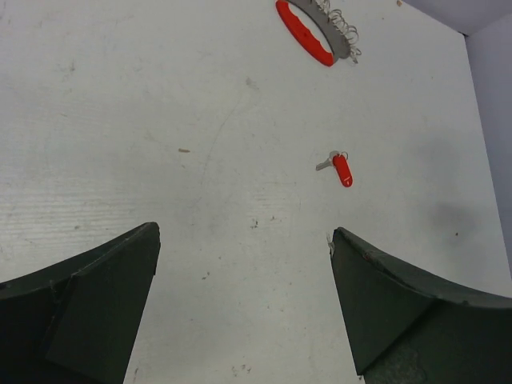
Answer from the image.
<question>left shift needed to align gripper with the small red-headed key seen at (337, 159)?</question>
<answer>No</answer>
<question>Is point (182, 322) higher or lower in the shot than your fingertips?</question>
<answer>Lower</answer>
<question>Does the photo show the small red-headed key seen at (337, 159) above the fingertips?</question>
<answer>Yes</answer>
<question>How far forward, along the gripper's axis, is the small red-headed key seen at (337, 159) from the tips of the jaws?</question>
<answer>Roughly 237 mm</answer>
